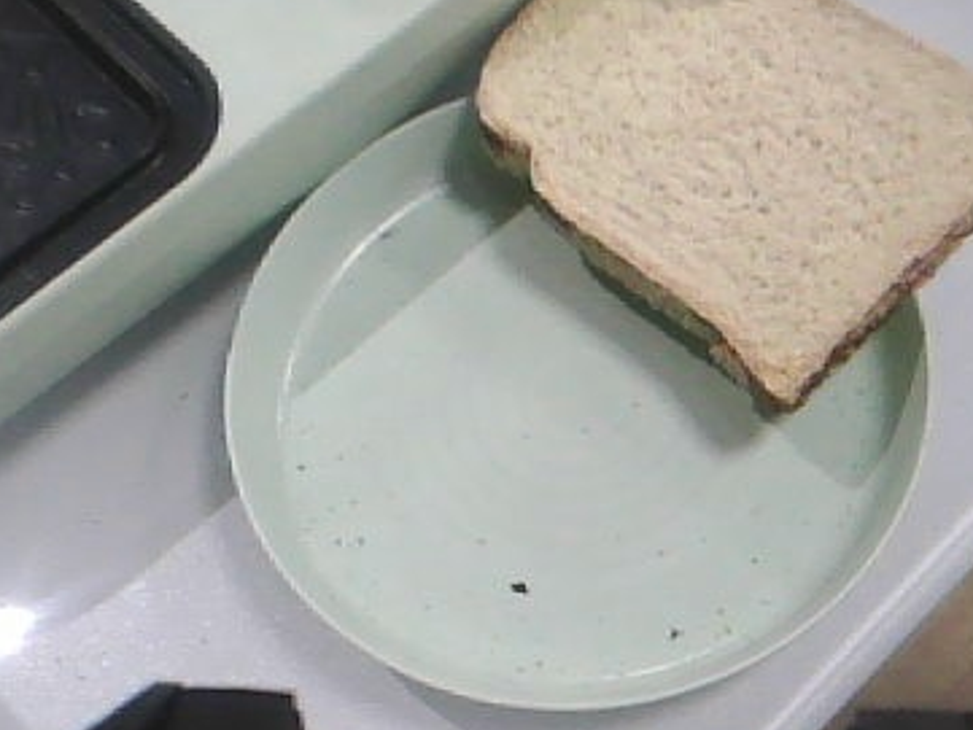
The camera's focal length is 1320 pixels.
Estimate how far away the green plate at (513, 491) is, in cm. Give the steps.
Actual size ≈ 17.6 cm
Edges: (246, 304), (851, 575)
Size in pixels = sqrt((851 - 246)^2 + (575 - 304)^2) = 663 px
Depth = focal length * actual size / size in pixels = 1320 * 17.6 / 663 = 35.0 cm
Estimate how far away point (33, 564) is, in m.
0.355
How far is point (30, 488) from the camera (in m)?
0.364
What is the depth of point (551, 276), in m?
0.378
